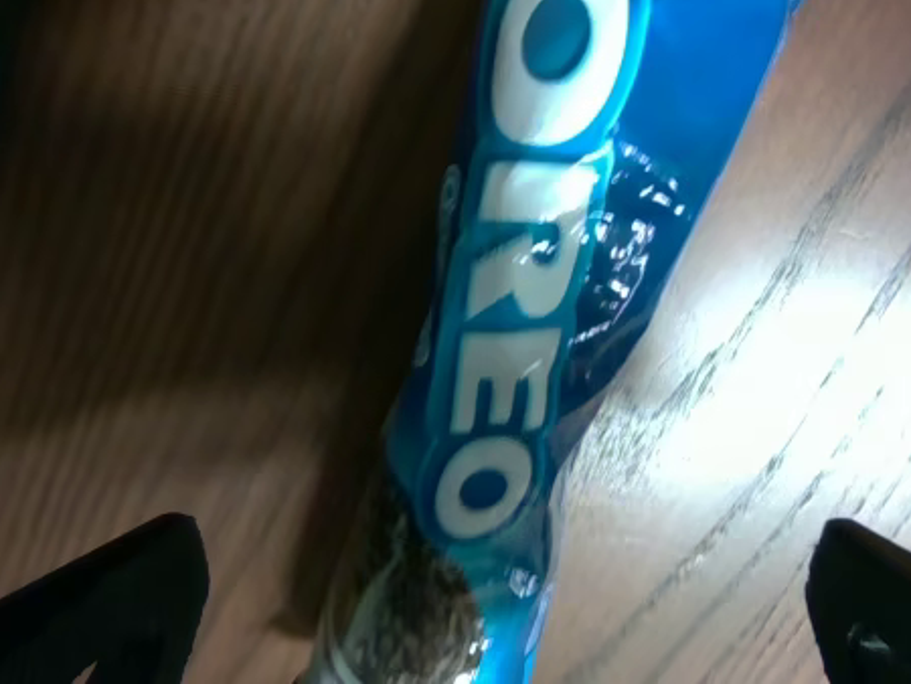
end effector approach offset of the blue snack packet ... 15 millimeters
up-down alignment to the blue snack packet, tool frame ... 68 millimeters up
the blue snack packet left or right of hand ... right
